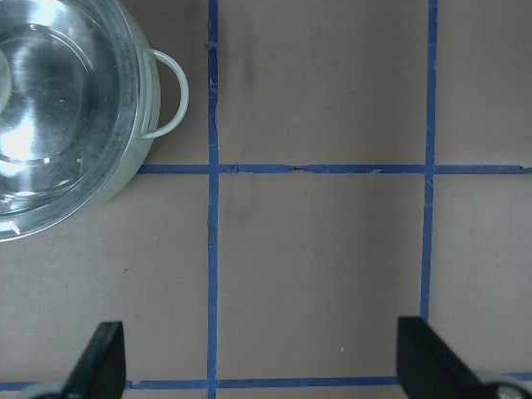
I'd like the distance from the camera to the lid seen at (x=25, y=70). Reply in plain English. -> It's about 16.5 inches away.
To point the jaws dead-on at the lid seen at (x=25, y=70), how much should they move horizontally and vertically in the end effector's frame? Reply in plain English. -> Move 7.8 inches left and 4.6 inches up.
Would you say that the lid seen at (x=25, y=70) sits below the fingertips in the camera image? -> No.
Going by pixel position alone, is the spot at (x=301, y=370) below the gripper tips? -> Yes.
